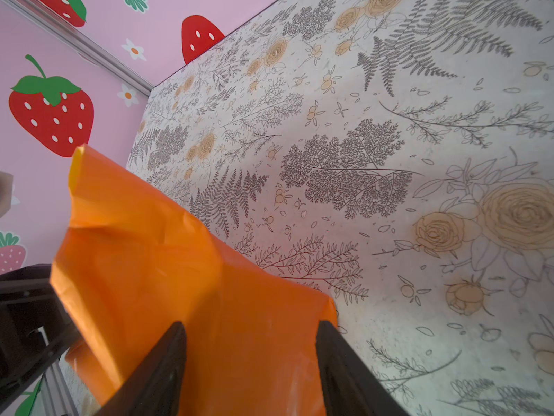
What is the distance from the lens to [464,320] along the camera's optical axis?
158 mm

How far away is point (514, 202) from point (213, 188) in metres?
0.30

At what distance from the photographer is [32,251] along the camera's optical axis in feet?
1.64

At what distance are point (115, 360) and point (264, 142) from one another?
0.27 metres

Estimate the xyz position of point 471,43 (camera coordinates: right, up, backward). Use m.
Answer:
(0.153, 0.123, -0.203)

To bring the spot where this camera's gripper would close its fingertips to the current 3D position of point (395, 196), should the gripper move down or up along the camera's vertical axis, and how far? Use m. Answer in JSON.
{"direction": "up", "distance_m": 0.058}

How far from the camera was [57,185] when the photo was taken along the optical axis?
1.756 ft

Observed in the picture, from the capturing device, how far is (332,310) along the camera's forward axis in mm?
193

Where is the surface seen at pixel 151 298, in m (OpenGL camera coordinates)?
(-0.052, -0.035, -0.092)

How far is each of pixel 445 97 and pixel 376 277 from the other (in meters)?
0.14

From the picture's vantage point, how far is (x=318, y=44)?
30.2cm

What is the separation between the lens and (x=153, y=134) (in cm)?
55.2

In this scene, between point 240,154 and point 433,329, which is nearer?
point 433,329

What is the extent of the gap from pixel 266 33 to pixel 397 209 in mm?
345

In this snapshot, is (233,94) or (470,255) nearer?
(470,255)

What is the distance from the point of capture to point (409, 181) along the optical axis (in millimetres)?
198

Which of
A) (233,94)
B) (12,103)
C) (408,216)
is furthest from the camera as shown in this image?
(12,103)

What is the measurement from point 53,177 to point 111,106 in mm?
245

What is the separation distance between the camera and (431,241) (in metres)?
0.18

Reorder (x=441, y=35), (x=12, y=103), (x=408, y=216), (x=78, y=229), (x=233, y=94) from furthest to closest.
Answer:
(x=12, y=103) → (x=233, y=94) → (x=441, y=35) → (x=408, y=216) → (x=78, y=229)

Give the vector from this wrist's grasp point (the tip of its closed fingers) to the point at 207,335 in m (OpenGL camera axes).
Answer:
(-0.021, -0.004, -0.006)

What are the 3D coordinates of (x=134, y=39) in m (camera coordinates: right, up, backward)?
(-0.365, 0.401, -0.548)

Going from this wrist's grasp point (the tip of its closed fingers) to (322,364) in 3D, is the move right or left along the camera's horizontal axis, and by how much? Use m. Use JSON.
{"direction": "right", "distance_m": 0.027}

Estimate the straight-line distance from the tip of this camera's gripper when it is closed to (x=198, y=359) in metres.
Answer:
0.03

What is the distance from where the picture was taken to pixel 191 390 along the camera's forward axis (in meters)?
0.09

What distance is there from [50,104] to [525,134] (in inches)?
32.92

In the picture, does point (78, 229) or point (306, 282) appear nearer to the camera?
point (78, 229)
